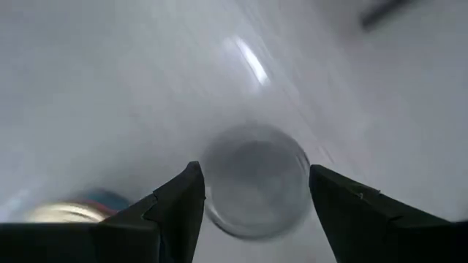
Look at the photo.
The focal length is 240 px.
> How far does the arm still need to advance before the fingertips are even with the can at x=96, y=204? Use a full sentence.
The forward offset of the can at x=96, y=204 from the gripper's fingertips along the approach axis is 4.6 cm.
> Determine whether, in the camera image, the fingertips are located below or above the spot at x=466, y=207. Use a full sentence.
In the camera image, the fingertips are above the spot at x=466, y=207.
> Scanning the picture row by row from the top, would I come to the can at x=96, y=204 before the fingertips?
No.
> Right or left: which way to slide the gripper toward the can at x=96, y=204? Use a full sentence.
To grasp the can at x=96, y=204, the jaws have to slide left.
